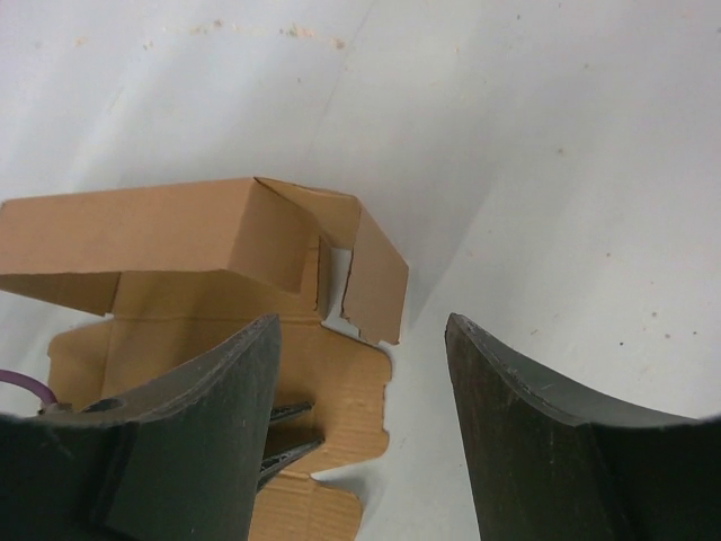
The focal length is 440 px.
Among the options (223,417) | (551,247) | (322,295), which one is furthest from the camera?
(322,295)

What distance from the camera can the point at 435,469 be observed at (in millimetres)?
246

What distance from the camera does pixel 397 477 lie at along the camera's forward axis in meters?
0.25

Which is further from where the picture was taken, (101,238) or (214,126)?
(214,126)

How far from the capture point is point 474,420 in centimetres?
11.0

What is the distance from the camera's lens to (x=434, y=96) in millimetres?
294

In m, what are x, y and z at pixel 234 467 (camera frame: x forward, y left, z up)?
(0.097, 0.028, -0.045)

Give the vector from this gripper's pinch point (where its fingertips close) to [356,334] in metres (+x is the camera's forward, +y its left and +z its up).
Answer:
(0.125, 0.003, -0.027)

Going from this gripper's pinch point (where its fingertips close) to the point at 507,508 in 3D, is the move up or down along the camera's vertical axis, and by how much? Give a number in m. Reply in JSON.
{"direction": "down", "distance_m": 0.031}

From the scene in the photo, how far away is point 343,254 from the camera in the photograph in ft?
0.94

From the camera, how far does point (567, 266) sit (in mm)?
247

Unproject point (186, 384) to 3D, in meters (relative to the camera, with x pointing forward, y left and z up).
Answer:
(0.087, 0.035, -0.024)

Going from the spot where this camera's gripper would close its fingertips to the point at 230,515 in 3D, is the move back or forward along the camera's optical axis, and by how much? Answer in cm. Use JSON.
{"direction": "back", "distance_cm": 5.5}

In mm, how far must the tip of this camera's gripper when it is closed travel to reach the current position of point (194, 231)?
97

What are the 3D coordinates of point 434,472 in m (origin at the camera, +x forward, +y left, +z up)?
(0.246, -0.040, -0.117)

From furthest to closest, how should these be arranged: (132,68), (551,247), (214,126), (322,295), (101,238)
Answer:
(132,68) > (214,126) > (322,295) > (551,247) > (101,238)

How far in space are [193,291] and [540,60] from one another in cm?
27.4

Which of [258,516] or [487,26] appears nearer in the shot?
[258,516]

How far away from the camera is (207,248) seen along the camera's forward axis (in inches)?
7.70

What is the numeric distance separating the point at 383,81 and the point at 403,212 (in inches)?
3.80

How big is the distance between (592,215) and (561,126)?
2.26 inches

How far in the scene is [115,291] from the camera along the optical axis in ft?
1.09

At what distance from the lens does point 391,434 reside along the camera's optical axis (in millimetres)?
258

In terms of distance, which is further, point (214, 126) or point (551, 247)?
point (214, 126)

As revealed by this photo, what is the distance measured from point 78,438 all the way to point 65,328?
0.37m

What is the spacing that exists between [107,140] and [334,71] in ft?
0.69

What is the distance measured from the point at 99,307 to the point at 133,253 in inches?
5.80
